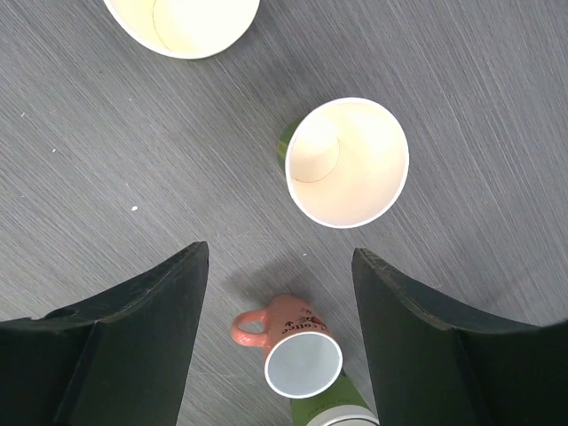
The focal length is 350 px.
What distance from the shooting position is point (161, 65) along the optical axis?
0.293 m

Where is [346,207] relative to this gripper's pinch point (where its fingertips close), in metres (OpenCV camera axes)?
(0.051, -0.022, 0.126)

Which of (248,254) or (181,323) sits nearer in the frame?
(181,323)

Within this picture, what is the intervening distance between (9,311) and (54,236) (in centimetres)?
8.6

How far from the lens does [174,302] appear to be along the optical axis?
105 millimetres

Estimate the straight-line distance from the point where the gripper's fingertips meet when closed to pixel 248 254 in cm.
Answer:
20.9

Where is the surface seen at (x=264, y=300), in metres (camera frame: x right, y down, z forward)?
(-0.022, 0.094, 0.372)

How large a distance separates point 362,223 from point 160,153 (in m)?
0.189

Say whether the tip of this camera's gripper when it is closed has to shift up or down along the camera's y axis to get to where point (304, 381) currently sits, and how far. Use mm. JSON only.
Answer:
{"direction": "down", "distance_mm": 137}

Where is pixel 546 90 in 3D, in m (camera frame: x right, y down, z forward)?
(0.281, -0.132, 0.371)

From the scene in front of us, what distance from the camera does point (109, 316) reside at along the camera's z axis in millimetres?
72

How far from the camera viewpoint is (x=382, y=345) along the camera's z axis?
103 millimetres

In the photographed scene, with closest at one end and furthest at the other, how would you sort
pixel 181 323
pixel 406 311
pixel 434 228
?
pixel 406 311 → pixel 181 323 → pixel 434 228

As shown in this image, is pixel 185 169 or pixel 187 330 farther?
pixel 185 169

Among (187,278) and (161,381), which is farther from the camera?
(187,278)

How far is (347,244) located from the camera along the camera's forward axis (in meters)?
0.373

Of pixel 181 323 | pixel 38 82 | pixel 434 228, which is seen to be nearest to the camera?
pixel 181 323

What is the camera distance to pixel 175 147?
1.026 feet

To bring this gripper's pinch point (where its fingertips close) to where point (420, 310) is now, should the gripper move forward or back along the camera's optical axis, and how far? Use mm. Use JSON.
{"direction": "back", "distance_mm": 70}

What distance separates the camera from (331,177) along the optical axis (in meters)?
0.335

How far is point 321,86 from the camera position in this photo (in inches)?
12.76

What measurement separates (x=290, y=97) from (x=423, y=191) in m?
0.175

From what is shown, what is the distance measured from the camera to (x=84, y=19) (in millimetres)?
273

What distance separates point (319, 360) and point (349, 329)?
89 mm

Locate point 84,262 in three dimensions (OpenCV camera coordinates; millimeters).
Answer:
(-188, 47, 324)

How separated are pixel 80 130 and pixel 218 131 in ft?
0.382

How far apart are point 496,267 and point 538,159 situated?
0.135 m
